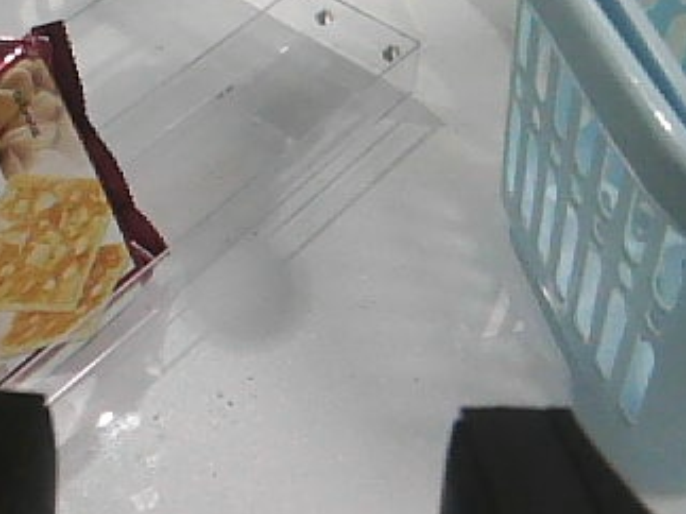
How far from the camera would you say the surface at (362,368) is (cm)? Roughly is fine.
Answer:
~44 cm.
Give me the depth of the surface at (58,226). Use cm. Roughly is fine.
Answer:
~39 cm.
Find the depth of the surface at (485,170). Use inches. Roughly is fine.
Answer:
~20 in.
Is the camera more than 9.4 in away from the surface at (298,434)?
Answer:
Yes.
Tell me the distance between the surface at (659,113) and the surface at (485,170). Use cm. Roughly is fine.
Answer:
~24 cm.
